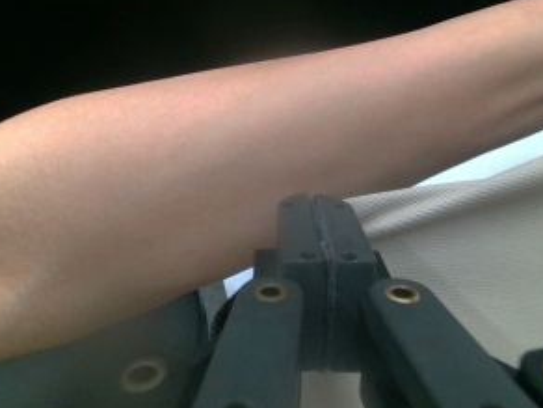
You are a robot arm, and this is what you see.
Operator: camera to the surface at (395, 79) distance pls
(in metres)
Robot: 0.158 m
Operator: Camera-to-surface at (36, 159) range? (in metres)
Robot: 0.141 m
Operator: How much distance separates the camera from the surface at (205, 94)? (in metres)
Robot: 0.160 m
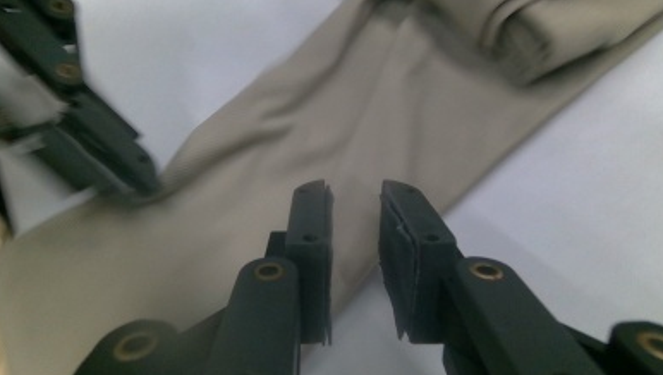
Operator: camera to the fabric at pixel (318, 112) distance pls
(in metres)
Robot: 0.160 m
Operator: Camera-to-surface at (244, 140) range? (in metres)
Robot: 0.154 m
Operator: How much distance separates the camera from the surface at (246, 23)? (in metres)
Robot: 0.196 m
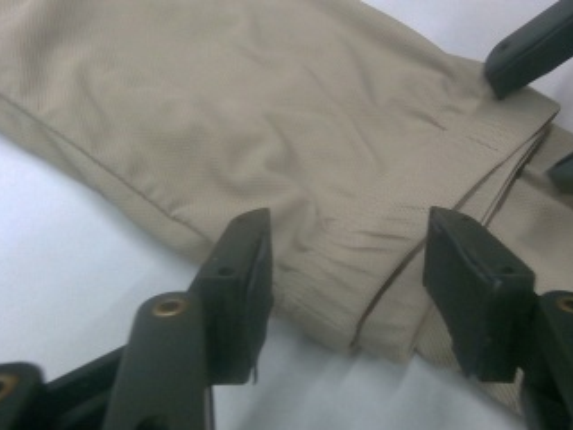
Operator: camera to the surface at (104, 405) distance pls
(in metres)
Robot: 0.060 m
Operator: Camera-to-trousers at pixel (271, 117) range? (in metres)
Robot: 0.166 m
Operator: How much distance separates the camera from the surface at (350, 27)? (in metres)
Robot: 0.199 m
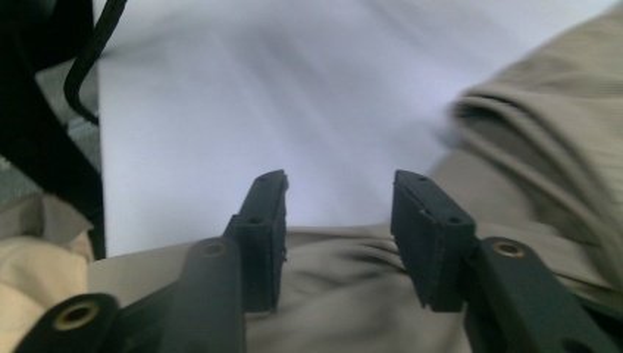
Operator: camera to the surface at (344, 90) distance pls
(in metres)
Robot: 0.206 m
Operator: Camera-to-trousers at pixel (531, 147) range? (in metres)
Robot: 0.154 m
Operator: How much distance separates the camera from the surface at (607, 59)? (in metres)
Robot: 0.182 m
